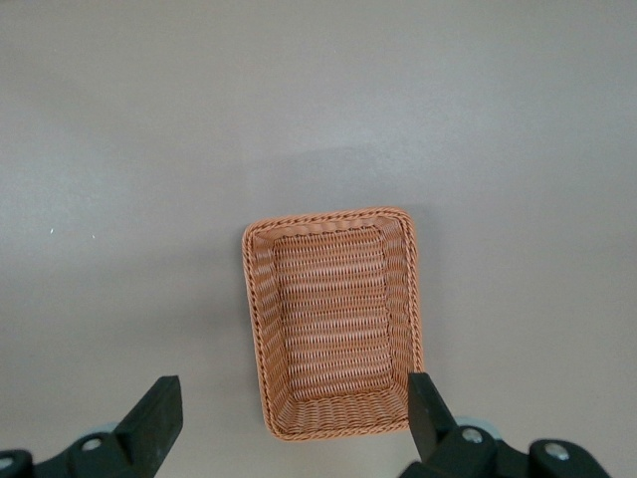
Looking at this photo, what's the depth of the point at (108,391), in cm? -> approx. 63.2 cm
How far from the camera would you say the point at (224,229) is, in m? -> approx. 0.599 m
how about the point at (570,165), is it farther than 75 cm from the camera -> no
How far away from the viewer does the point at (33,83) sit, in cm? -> approx. 57.2 cm
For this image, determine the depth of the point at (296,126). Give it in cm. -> approx. 57.8 cm
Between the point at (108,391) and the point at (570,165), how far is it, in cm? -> approx. 81.9 cm
